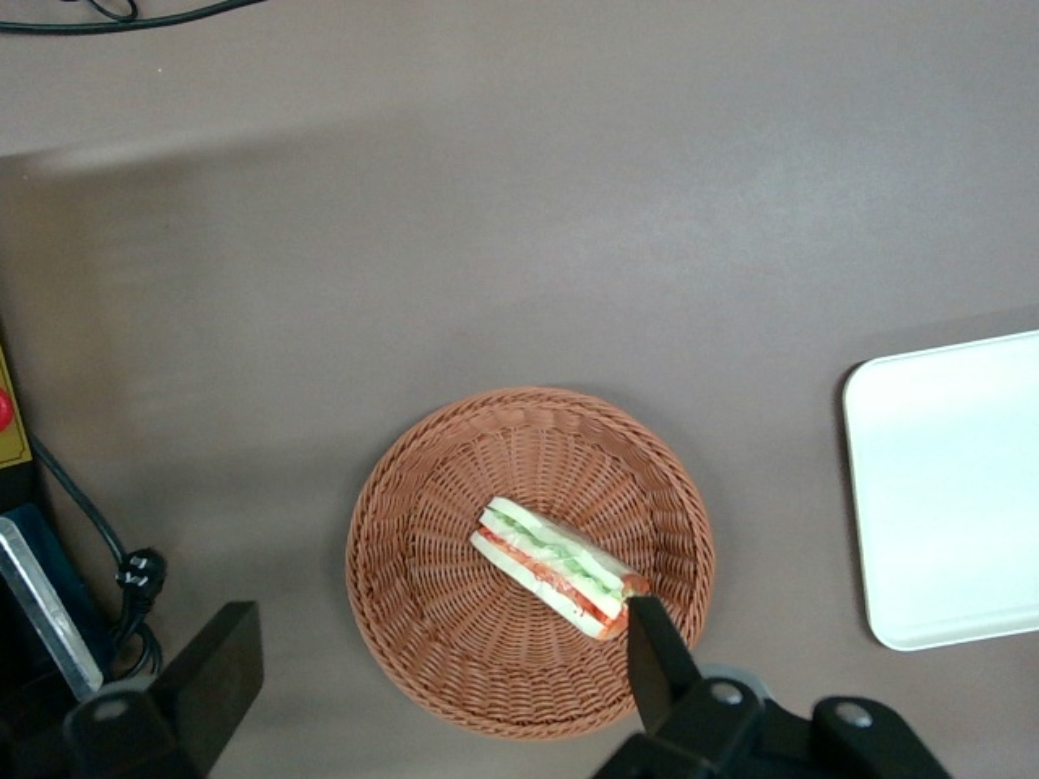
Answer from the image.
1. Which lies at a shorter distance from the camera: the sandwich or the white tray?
The sandwich.
